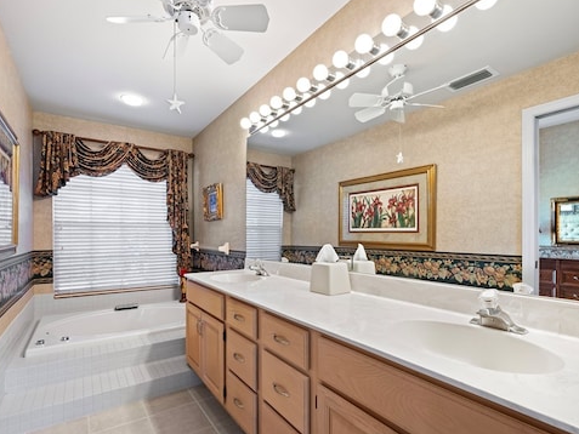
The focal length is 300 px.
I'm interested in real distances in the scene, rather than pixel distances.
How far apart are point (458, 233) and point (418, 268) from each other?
9.7 inches

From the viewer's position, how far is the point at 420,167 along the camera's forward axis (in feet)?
4.50

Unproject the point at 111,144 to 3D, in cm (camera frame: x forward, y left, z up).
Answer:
(325, 199, 79)

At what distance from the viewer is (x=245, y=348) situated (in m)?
1.46

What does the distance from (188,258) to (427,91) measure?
3.10 meters

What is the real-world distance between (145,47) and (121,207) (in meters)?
1.97

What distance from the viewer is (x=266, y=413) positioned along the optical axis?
4.28 feet

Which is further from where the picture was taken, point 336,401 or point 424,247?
point 424,247

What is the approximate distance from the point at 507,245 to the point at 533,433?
26.8 inches

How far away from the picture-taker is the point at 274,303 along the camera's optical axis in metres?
1.37

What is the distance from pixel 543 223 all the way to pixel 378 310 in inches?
25.6

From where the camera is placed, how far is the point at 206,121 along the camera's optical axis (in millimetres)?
3293

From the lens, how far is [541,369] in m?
0.88

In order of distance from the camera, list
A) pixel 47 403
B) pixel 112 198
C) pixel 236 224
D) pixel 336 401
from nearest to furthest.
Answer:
1. pixel 336 401
2. pixel 47 403
3. pixel 236 224
4. pixel 112 198

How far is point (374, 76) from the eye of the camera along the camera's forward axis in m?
1.63

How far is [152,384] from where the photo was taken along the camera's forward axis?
2057mm

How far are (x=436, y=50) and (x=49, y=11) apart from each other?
2089mm

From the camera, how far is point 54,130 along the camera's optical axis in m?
3.02

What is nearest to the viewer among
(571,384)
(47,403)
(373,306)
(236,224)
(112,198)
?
(571,384)

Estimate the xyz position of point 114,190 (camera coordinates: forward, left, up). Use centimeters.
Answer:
(334, 201, 29)

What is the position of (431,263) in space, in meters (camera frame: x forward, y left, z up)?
(1.34, -0.62, -0.21)

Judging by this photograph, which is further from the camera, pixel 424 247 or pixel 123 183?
pixel 123 183

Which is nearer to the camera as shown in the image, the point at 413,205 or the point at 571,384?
the point at 571,384
